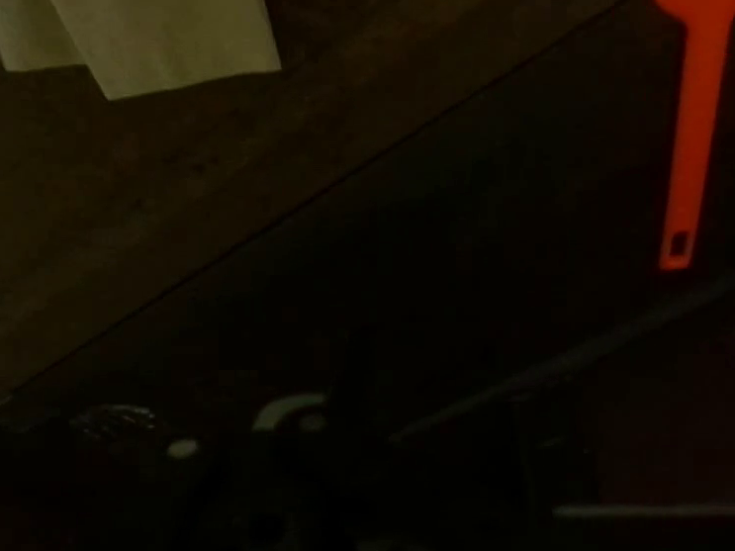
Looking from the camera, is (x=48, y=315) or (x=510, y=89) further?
(x=48, y=315)

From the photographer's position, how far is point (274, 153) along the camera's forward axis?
1.280 feet

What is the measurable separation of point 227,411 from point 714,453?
34.4cm

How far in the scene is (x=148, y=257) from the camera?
1.459 ft

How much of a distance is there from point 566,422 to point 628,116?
234 millimetres

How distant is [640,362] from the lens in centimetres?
49.9

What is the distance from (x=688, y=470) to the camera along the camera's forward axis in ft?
1.47

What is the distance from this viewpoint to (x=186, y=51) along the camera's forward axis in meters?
0.35

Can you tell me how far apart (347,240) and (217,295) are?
0.309 feet

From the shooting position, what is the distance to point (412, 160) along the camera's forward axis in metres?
0.39

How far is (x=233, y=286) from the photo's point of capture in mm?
463

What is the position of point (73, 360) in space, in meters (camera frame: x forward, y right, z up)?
(0.514, -0.195, -0.057)

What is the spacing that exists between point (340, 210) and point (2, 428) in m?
0.33

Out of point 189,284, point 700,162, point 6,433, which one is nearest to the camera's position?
point 700,162

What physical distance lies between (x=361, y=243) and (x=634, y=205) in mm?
164

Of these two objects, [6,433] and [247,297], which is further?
[6,433]

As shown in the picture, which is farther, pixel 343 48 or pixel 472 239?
pixel 472 239

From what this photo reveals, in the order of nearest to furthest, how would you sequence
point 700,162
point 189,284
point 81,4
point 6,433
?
point 81,4 < point 700,162 < point 189,284 < point 6,433

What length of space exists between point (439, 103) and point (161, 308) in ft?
0.74

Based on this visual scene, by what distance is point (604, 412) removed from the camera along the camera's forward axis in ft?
1.64

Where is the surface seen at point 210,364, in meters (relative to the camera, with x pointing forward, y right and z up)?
(0.518, -0.107, -0.061)

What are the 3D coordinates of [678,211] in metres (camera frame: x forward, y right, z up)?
(0.419, 0.187, 0.039)

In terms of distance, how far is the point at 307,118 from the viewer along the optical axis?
1.230 ft
